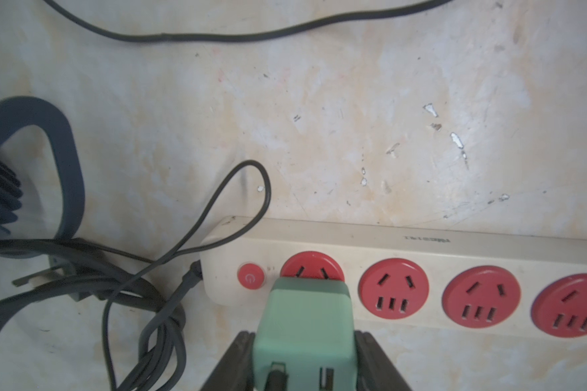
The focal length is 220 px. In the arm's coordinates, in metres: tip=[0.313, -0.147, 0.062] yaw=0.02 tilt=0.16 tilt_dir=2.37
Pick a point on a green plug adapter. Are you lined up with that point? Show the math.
Green plug adapter: at (304, 339)
Spot straight below the gripper: (297, 336)
Error right in the picture ≈ 0.004 m
Error up in the picture ≈ 0.011 m
Picture right, in the arm's axes = (cos(yaw), sin(yaw)) = (cos(0.02), sin(0.02)) = (1.000, 0.020)
Picture up, in the arm's axes = (-sin(yaw), cos(yaw)) = (-0.020, 1.000)
Move = error right × picture right + error up × picture up = 0.004 × (1.000, 0.020) + 0.011 × (-0.020, 1.000) = (0.004, 0.011) m
Goal = tip + move = (0.313, -0.147) + (0.004, 0.011) = (0.317, -0.136) m
Distance to move = √(0.004² + 0.011²) = 0.012 m
Lined up (within 0.02 m)? 0.012 < 0.02, so yes
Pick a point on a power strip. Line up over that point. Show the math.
Power strip: at (539, 259)
Spot straight below the gripper: (297, 336)
Error right in the picture ≈ 0.115 m
Error up in the picture ≈ 0.021 m
Picture right, in the arm's axes = (cos(yaw), sin(yaw)) = (cos(0.02), sin(0.02)) = (1.000, 0.020)
Picture up, in the arm's axes = (-sin(yaw), cos(yaw)) = (-0.020, 1.000)
Move = error right × picture right + error up × picture up = 0.115 × (1.000, 0.020) + 0.021 × (-0.020, 1.000) = (0.115, 0.023) m
Goal = tip + move = (0.313, -0.147) + (0.115, 0.023) = (0.428, -0.124) m
Distance to move = √(0.115² + 0.023²) = 0.117 m
Lined up before the move (within 0.02 m)? 0.117 ≥ 0.02, so no
